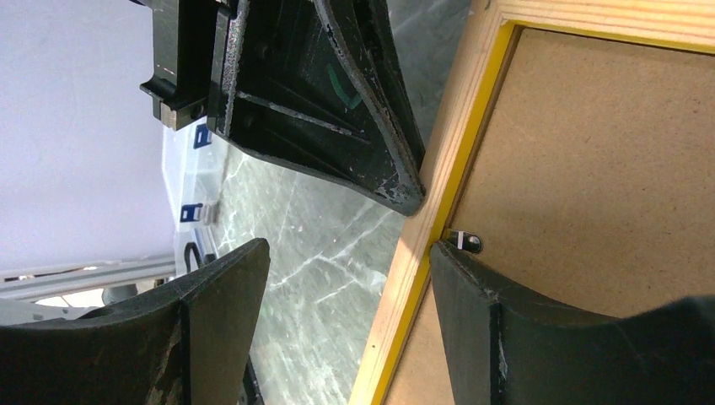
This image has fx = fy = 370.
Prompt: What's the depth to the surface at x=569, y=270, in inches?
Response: 4.4in.

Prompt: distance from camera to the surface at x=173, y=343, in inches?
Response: 3.0in.

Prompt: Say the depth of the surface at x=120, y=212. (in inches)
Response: 24.1in.

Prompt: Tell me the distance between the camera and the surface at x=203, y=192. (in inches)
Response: 17.3in.

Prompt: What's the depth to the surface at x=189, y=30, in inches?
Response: 4.4in.

